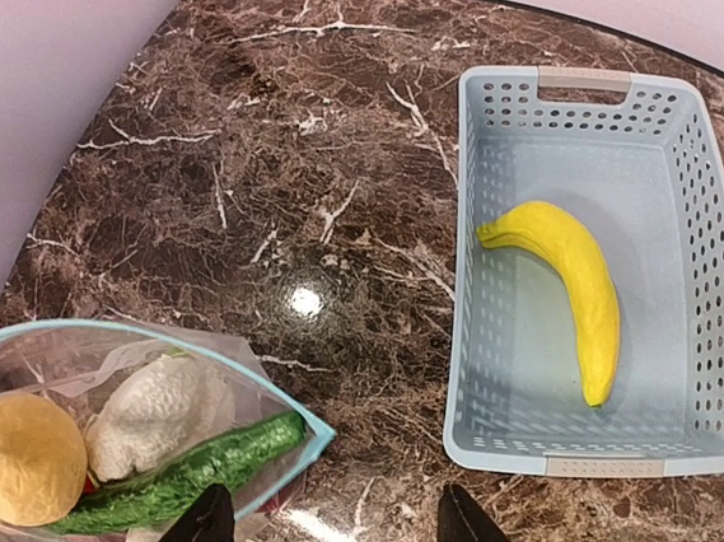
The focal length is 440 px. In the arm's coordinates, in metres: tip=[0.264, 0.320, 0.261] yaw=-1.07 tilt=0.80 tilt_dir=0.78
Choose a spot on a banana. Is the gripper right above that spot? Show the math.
Banana: pixel (545, 230)
Where the gripper would land: (426, 446)
Gap right in the picture: about 0.099 m
Gap up in the picture: about 0.143 m
Picture right, in the arm's axes = (cos(yaw), sin(yaw)) = (cos(-1.07), sin(-1.07)) = (0.480, -0.877)
Picture up, in the arm's axes = (-sin(yaw), cos(yaw)) = (0.877, 0.480)
Move = gap right * picture right + gap up * picture up = 0.099 * (0.480, -0.877) + 0.143 * (0.877, 0.480) = (0.173, -0.018) m
Goal = tip + move = (0.264, 0.320) + (0.173, -0.018) = (0.437, 0.302) m
Distance to move = sqrt(0.173^2 + (-0.018)^2) = 0.174 m
Lined up (within 0.02 m)? 0.174 >= 0.02, so no
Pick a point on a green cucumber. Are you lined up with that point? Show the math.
Green cucumber: pixel (158, 495)
Where the gripper would land: (426, 446)
Gap right in the picture: about -0.108 m
Gap up in the picture: about -0.018 m
Picture right, in the arm's axes = (cos(yaw), sin(yaw)) = (cos(-1.07), sin(-1.07)) = (0.480, -0.877)
Picture up, in the arm's axes = (-sin(yaw), cos(yaw)) = (0.877, 0.480)
Move = gap right * picture right + gap up * picture up = -0.108 * (0.480, -0.877) + (-0.018) * (0.877, 0.480) = (-0.068, 0.086) m
Goal = tip + move = (0.264, 0.320) + (-0.068, 0.086) = (0.196, 0.406) m
Distance to move = sqrt((-0.068)^2 + 0.086^2) = 0.110 m
Lined up (within 0.02 m)? 0.110 >= 0.02, so no
